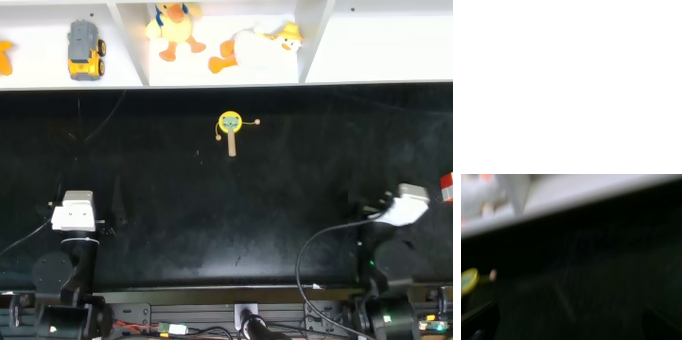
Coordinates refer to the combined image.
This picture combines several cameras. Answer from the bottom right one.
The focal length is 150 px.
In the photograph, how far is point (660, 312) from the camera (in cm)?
8.3

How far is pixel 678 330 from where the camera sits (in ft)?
0.223

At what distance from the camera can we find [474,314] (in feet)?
0.240

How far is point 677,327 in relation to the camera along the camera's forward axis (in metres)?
0.069

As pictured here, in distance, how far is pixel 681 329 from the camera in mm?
68
